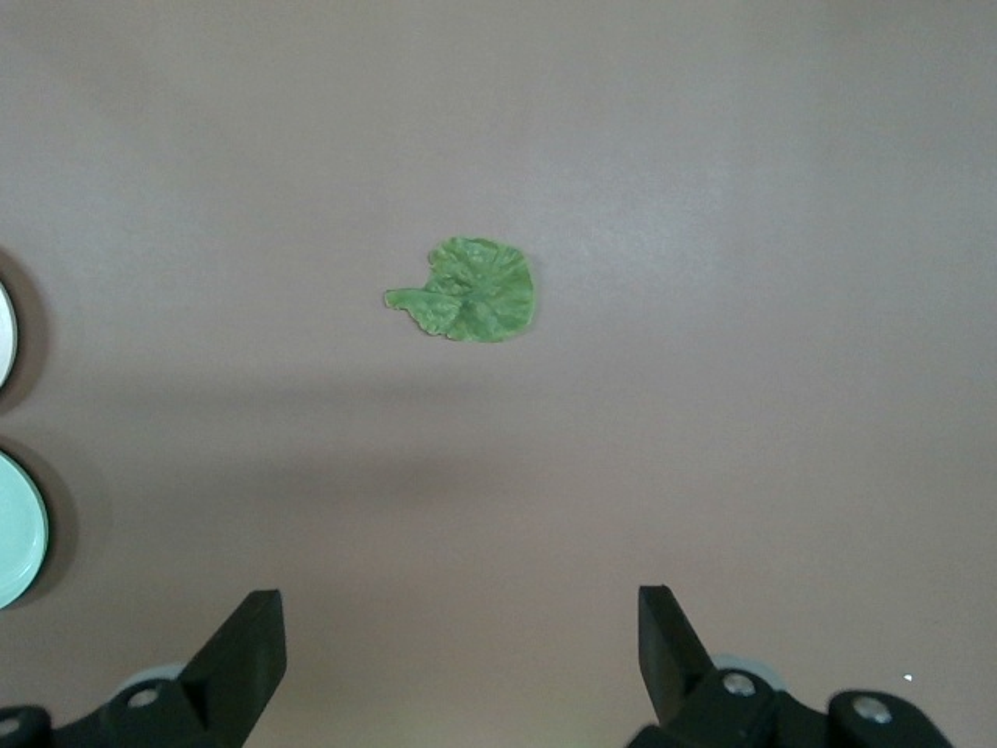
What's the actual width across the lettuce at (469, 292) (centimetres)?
approx. 10.1 centimetres
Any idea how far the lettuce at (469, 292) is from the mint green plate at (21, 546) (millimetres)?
approx. 535 millimetres
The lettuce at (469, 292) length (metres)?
approx. 0.147 metres
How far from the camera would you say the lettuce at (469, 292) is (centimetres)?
approx. 59.8 centimetres
